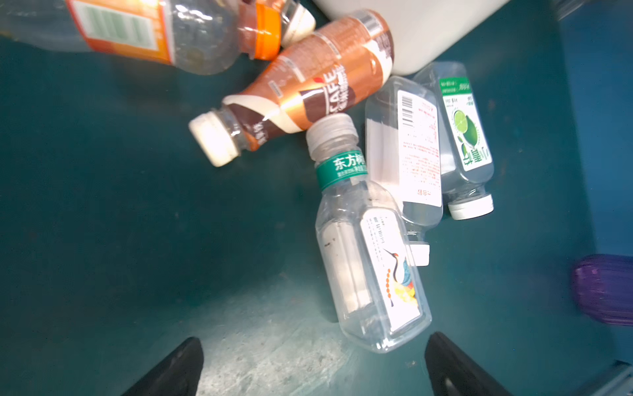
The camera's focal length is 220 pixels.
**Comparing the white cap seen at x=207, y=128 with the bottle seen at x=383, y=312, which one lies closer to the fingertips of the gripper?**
the bottle

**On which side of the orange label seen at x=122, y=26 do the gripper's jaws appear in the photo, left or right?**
right

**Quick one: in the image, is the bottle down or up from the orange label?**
down

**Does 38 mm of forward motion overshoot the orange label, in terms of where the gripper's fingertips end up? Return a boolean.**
false

